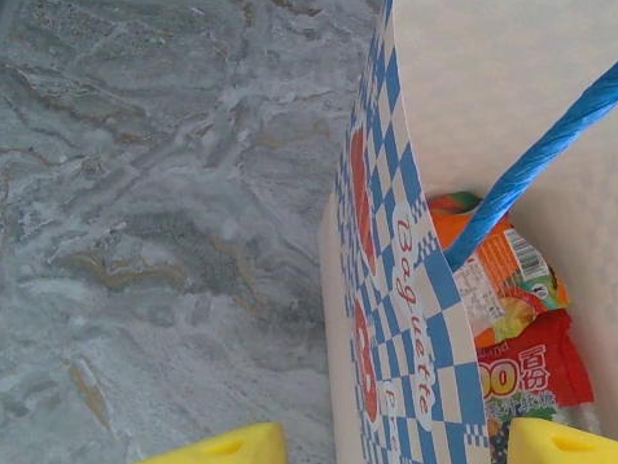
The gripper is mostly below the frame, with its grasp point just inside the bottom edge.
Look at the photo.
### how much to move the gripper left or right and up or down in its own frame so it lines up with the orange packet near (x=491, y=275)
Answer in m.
0.065 m right, 0.084 m down

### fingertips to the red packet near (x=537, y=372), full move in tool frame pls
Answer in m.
0.089 m right, 0.129 m down, 0.185 m forward

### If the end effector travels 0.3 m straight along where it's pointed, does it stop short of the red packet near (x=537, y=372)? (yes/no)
no

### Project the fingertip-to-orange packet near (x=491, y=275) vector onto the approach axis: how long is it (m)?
about 0.228 m

